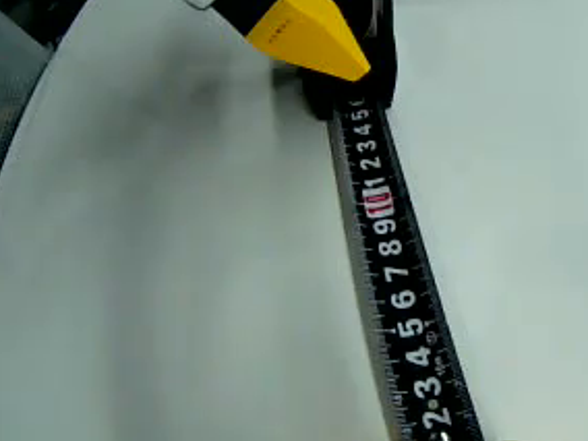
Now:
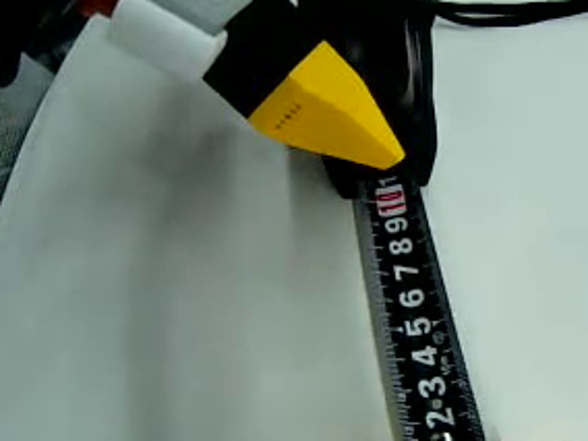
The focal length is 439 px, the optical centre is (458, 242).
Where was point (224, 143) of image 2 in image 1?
[216, 93]
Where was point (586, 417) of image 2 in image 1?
[533, 290]
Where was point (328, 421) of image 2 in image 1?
[301, 296]
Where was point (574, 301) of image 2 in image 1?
[519, 196]
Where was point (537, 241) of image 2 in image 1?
[486, 150]
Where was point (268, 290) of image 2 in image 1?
[253, 195]
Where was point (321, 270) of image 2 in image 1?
[300, 176]
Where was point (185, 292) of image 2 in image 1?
[179, 204]
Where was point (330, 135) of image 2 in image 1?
[310, 51]
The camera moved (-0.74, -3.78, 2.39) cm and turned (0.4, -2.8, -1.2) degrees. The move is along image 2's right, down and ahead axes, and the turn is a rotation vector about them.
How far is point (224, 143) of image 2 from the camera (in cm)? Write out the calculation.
Match in image 1: (216, 93)
Lens distortion: too large to triangulate
Depth by eye ≈ 18.4 cm
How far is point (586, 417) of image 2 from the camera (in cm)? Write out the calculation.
Match in image 1: (533, 290)
Lens distortion: too large to triangulate
Depth by eye ≈ 13.1 cm
